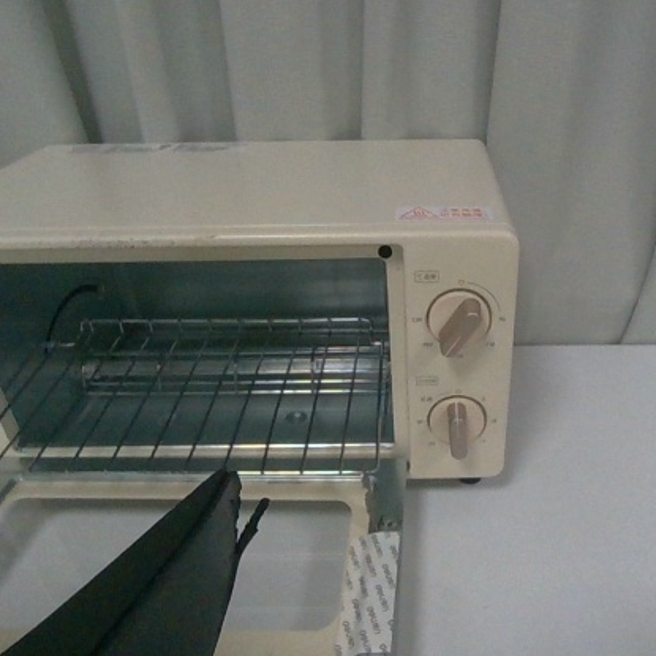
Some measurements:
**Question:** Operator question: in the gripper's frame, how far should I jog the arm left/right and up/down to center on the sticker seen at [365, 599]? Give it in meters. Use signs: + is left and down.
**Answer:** +0.037, +0.225

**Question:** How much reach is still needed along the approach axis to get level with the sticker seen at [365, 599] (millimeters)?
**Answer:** 144

